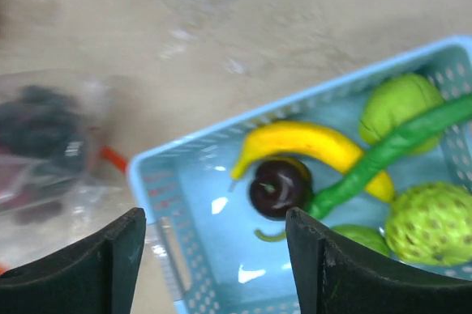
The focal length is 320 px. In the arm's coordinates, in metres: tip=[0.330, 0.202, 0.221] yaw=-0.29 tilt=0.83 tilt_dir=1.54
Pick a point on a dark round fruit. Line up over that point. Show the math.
Dark round fruit: at (280, 188)
Where the gripper would land: (261, 181)
Offset right in the image ≈ 0.018 m
Offset up in the image ≈ -0.006 m
Image right, in the arm's axes = (cos(yaw), sin(yaw)) = (cos(-0.29), sin(-0.29)) = (0.958, -0.286)
Image up, in the arm's axes = (-sin(yaw), cos(yaw)) = (0.286, 0.958)
Move = offset right × image right + offset up × image up = 0.018 × (0.958, -0.286) + (-0.006) × (0.286, 0.958) = (0.016, -0.011) m
New position = tip + move = (0.330, 0.202) + (0.016, -0.011) = (0.346, 0.191) m
Distance to move = √(0.016² + (-0.011)²) = 0.019 m
Lined up before moving (within 0.02 m)? 0.019 < 0.02, so yes
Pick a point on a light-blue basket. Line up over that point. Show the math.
Light-blue basket: at (231, 278)
Where the gripper would land: (261, 181)
Offset right in the image ≈ -0.042 m
Offset up in the image ≈ -0.122 m
Image right, in the arm's axes = (cos(yaw), sin(yaw)) = (cos(-0.29), sin(-0.29)) = (0.958, -0.286)
Image up, in the arm's axes = (-sin(yaw), cos(yaw)) = (0.286, 0.958)
Move = offset right × image right + offset up × image up = -0.042 × (0.958, -0.286) + (-0.122) × (0.286, 0.958) = (-0.075, -0.105) m
New position = tip + move = (0.330, 0.202) + (-0.075, -0.105) = (0.255, 0.097) m
Distance to move = √((-0.075)² + (-0.105)²) = 0.129 m
Lined up before moving (within 0.02 m)? 0.129 ≥ 0.02, so no
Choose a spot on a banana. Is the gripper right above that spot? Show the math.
Banana: at (306, 138)
Where the gripper would land: (261, 181)
Offset right in the image ≈ 0.041 m
Offset up in the image ≈ 0.040 m
Image right, in the arm's axes = (cos(yaw), sin(yaw)) = (cos(-0.29), sin(-0.29)) = (0.958, -0.286)
Image up, in the arm's axes = (-sin(yaw), cos(yaw)) = (0.286, 0.958)
Move = offset right × image right + offset up × image up = 0.041 × (0.958, -0.286) + 0.040 × (0.286, 0.958) = (0.051, 0.027) m
New position = tip + move = (0.330, 0.202) + (0.051, 0.027) = (0.381, 0.229) m
Distance to move = √(0.051² + 0.027²) = 0.058 m
Lined up (within 0.02 m)? 0.058 ≥ 0.02, so no
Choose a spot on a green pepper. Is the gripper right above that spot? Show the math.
Green pepper: at (427, 125)
Where the gripper would land: (261, 181)
Offset right in the image ≈ 0.126 m
Offset up in the image ≈ 0.048 m
Image right, in the arm's axes = (cos(yaw), sin(yaw)) = (cos(-0.29), sin(-0.29)) = (0.958, -0.286)
Image up, in the arm's axes = (-sin(yaw), cos(yaw)) = (0.286, 0.958)
Move = offset right × image right + offset up × image up = 0.126 × (0.958, -0.286) + 0.048 × (0.286, 0.958) = (0.134, 0.010) m
New position = tip + move = (0.330, 0.202) + (0.134, 0.010) = (0.464, 0.212) m
Distance to move = √(0.134² + 0.010²) = 0.134 m
Lined up (within 0.02 m)? 0.134 ≥ 0.02, so no
